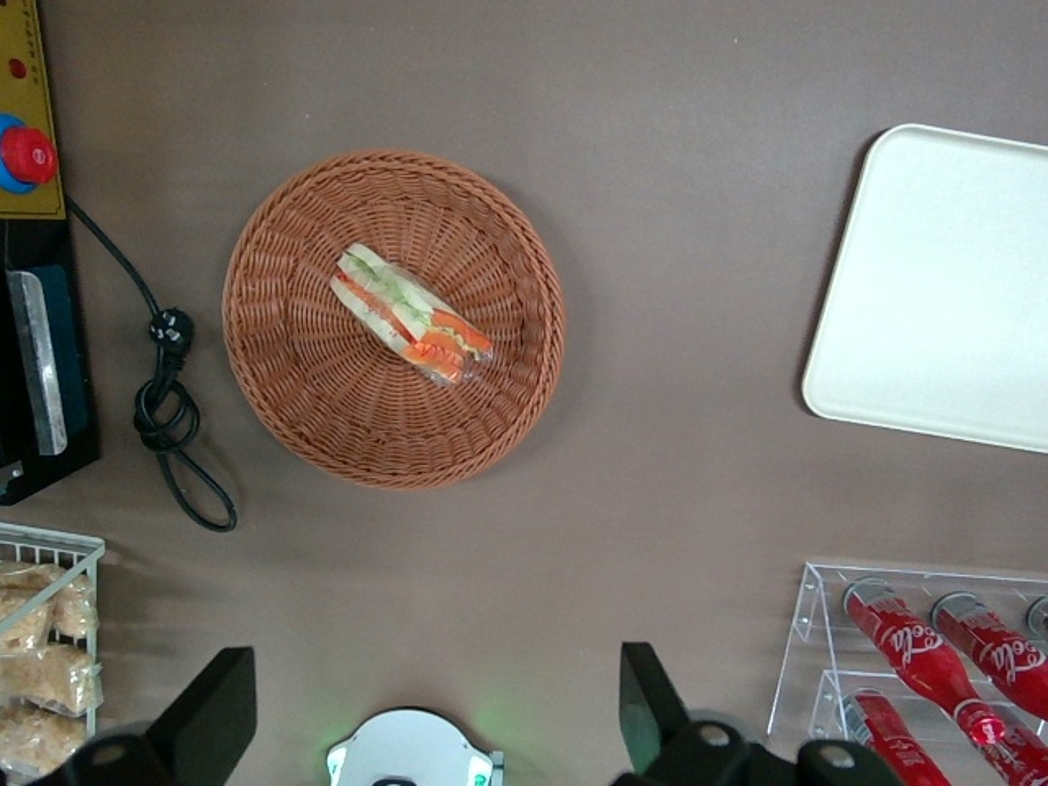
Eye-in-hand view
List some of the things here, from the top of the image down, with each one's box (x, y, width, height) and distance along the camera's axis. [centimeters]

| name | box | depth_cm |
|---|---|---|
| white rectangular tray | [802, 124, 246, 328] | 59.3 |
| brown wicker basket | [223, 151, 342, 337] | 59.6 |
| packaged bread | [329, 242, 164, 143] | 47.2 |
| white wire basket | [0, 522, 105, 217] | 66.0 |
| packaged bread | [0, 562, 98, 77] | 64.8 |
| clear plastic bin | [766, 563, 282, 223] | 69.4 |
| red soda bottle | [843, 578, 161, 167] | 56.4 |
| red soda bottle | [932, 593, 116, 126] | 56.1 |
| packaged bread | [0, 644, 102, 73] | 65.3 |
| red soda bottle | [843, 689, 107, 97] | 61.2 |

